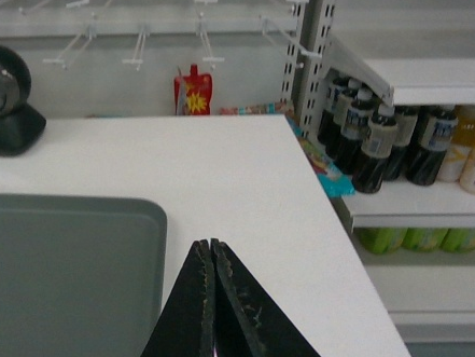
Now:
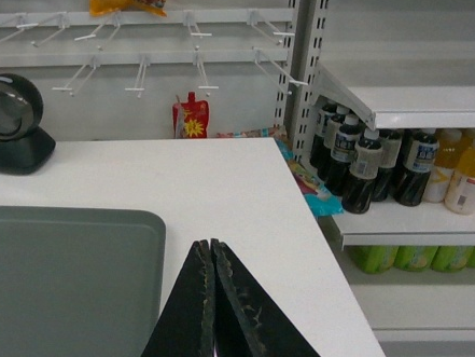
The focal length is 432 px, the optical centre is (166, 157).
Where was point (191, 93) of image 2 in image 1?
[193, 65]
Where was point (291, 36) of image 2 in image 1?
[302, 3]
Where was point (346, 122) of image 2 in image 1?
[358, 97]
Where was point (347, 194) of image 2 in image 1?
[357, 173]
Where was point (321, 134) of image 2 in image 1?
[331, 109]
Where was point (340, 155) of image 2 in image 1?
[352, 132]
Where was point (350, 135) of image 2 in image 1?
[363, 111]
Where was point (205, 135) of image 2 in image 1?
[208, 110]
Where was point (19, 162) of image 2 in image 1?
[6, 142]
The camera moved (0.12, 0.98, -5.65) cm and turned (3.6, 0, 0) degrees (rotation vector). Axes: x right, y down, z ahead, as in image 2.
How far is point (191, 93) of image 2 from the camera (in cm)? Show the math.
In image 1: (193, 65)
Lens distortion: small
With the camera's turn undone = (193, 65) rotated by (-3.6, 0, 0) degrees = (193, 93)
Shift in x = 193 - 191 = 2 px, too small to triangulate
Estimated depth: about 111.1 cm
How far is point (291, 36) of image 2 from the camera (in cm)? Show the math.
In image 1: (302, 3)
Lens distortion: small
With the camera's turn undone = (302, 3) rotated by (-3.6, 0, 0) degrees = (299, 33)
Shift in x = 299 - 291 = 8 px, too small to triangulate
Estimated depth: about 108.4 cm
